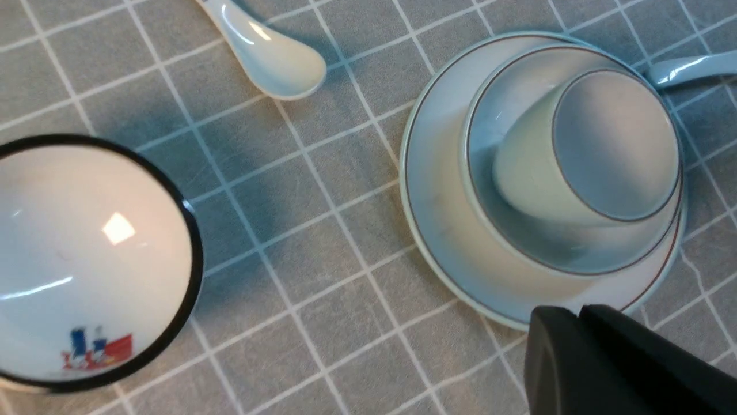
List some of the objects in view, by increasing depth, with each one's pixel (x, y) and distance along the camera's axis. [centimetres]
white cup: [600, 147]; 24.0 cm
white bowl: [101, 253]; 25.2 cm
white bowl with black rim: [509, 94]; 28.4 cm
white ceramic spoon: [283, 67]; 28.4 cm
white plate: [519, 83]; 28.5 cm
white plate: [507, 293]; 29.5 cm
white ceramic spoon: [668, 73]; 34.3 cm

